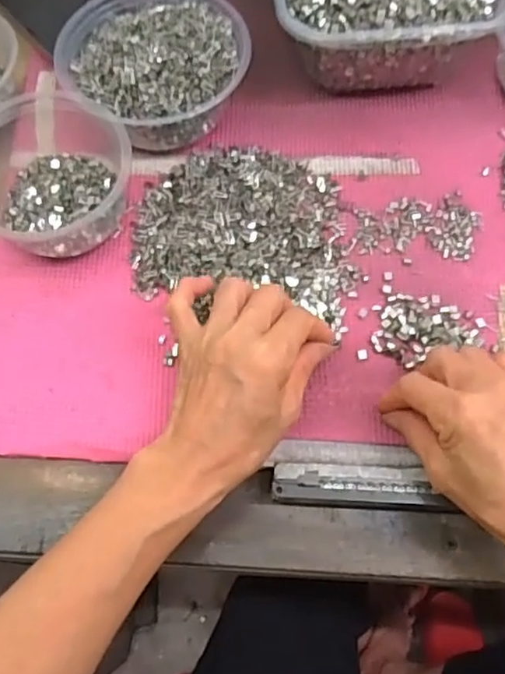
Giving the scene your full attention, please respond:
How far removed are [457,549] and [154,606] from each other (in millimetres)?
747

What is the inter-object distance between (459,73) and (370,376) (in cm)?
27.0

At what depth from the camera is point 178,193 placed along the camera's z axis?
1.502 ft

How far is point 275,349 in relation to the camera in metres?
0.333

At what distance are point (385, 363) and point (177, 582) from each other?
0.750 metres

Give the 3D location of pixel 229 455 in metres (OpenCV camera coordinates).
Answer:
(-0.012, 0.064, 0.331)

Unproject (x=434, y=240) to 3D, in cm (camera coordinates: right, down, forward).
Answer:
(13.1, -6.9, 44.0)

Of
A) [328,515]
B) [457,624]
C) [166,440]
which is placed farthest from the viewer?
[457,624]

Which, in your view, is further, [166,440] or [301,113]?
[301,113]

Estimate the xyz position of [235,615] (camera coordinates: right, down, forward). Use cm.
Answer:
(-1.6, 26.8, 58.3)

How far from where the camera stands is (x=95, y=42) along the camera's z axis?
0.454 metres

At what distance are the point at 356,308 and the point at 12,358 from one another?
23.7cm

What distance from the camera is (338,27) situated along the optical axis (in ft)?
1.416

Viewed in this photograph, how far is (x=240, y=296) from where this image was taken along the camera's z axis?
14.49 inches

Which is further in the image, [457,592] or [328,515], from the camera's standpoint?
[457,592]

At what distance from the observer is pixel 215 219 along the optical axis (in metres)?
0.438

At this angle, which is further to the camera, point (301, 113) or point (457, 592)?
point (457, 592)

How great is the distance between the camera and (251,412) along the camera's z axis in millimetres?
329

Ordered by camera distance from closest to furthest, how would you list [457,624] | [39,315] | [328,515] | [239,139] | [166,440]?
1. [166,440]
2. [328,515]
3. [39,315]
4. [239,139]
5. [457,624]

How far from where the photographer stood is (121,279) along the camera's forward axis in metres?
0.437

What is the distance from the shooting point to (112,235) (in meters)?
0.447

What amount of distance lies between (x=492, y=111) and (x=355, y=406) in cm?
26.9

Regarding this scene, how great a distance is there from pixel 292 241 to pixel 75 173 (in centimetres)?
16.6
